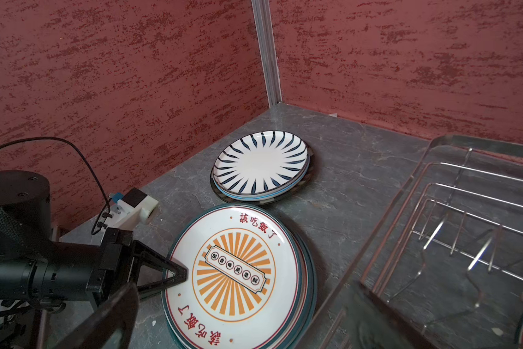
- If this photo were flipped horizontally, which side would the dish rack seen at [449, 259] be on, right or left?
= left
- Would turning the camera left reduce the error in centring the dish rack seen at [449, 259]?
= no
